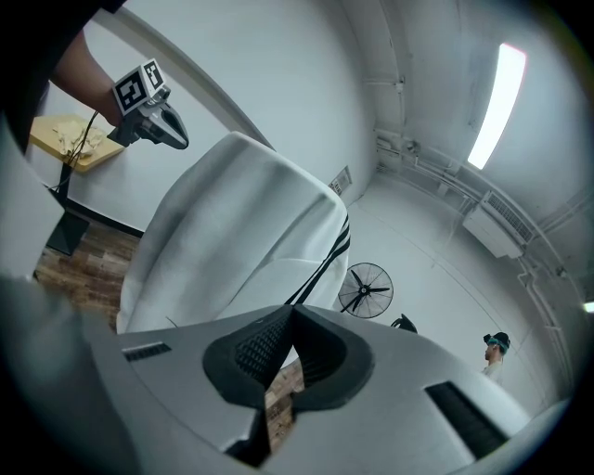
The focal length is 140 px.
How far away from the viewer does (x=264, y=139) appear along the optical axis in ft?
3.659

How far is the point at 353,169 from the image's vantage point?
2061 millimetres

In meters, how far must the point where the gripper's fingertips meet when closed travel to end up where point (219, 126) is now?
1.416

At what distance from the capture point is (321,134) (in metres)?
1.355

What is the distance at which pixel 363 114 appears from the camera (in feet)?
4.762

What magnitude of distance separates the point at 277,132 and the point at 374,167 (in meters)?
2.188

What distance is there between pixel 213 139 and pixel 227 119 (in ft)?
0.704

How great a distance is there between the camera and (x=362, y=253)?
2328mm

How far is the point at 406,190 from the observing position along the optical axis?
2.210m

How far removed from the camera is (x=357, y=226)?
2.505 metres

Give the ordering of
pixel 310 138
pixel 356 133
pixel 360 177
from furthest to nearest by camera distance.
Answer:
pixel 360 177, pixel 356 133, pixel 310 138

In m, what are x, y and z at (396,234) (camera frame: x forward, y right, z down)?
(2.136, 1.736, -0.034)

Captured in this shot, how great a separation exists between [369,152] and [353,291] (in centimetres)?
230.3

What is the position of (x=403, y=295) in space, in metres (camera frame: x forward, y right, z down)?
(1.820, 1.693, 0.942)

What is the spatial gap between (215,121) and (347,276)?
2442 millimetres

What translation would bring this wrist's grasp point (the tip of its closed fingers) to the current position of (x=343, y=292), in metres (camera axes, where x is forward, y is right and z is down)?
(1.910, 0.735, 0.817)

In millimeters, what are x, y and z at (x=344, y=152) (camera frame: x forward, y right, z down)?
(1735, 672, -1166)

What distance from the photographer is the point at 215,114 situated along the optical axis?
2.723 feet

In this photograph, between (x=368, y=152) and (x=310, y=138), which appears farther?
(x=368, y=152)

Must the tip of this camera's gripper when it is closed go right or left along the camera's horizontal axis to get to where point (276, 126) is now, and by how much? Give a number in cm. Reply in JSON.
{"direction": "left", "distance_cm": 17.4}

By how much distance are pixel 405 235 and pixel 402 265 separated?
0.529m

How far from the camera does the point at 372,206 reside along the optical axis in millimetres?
2478

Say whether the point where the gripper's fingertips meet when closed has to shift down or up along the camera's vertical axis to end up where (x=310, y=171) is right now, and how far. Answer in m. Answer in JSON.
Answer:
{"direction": "up", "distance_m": 0.843}

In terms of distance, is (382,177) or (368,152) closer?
(368,152)

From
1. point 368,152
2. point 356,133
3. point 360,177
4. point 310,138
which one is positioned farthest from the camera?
point 360,177

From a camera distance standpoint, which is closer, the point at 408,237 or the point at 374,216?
the point at 408,237

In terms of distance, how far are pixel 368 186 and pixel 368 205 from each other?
0.436 meters
